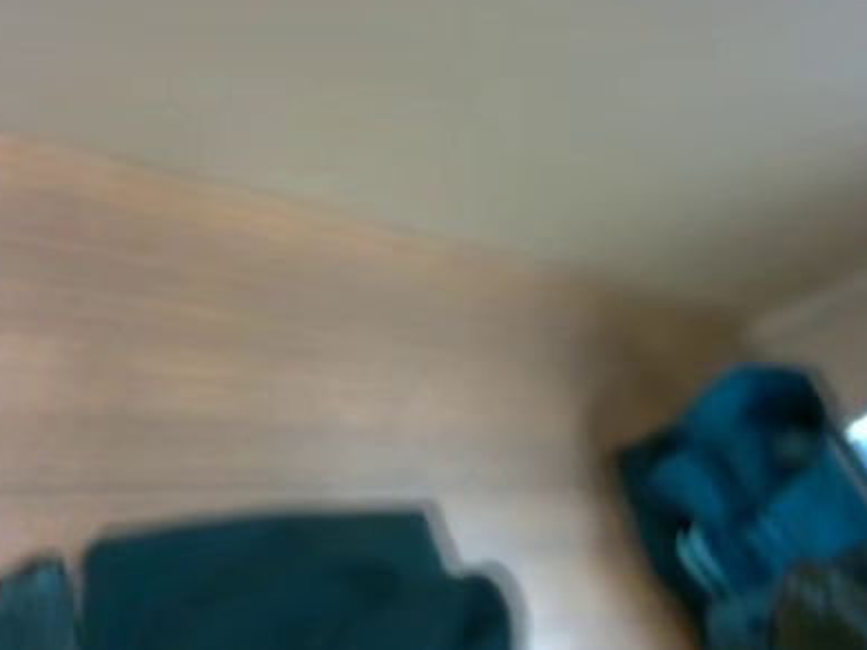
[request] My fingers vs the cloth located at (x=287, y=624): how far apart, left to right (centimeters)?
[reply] 7.6 centimetres left, approximately.
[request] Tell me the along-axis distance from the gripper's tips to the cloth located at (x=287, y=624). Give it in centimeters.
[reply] Roughly 20.6 centimetres.
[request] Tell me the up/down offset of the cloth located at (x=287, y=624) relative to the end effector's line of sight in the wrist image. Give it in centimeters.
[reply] Offset is 23.5 centimetres down.
